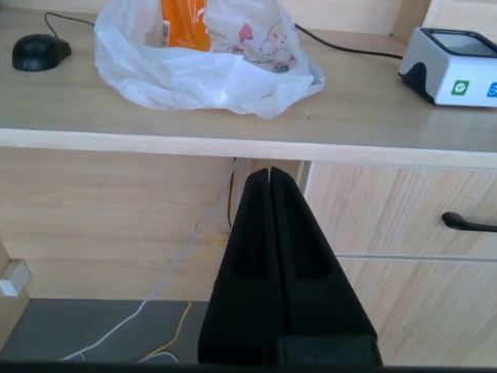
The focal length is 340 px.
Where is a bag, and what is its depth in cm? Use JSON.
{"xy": [209, 62], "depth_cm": 25.5}
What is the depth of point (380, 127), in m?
0.341
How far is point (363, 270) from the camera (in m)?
0.430
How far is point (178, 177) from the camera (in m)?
0.877
